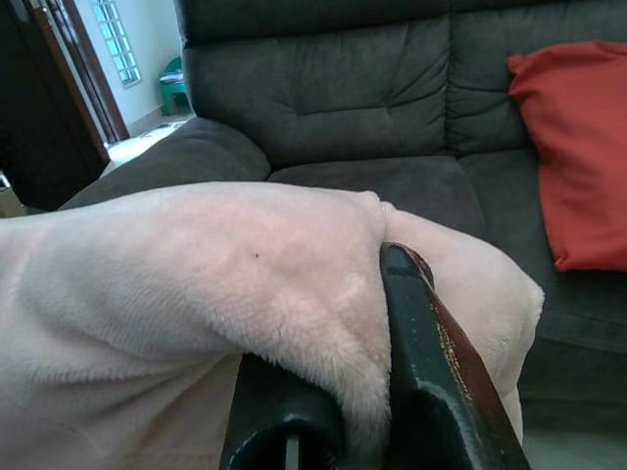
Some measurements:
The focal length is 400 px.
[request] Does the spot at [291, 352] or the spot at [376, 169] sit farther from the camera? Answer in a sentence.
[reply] That would be the spot at [376, 169].
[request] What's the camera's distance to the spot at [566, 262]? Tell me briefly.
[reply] Close to 54.8 cm.
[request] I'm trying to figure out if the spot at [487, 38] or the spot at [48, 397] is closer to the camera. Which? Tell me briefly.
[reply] The spot at [48, 397], by the look of it.
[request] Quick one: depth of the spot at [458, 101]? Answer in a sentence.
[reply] It's 93.8 cm away.
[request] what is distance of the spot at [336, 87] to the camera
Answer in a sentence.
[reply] I'd estimate 94.7 cm.
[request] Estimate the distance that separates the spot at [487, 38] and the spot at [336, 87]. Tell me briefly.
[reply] Around 36.0 cm.
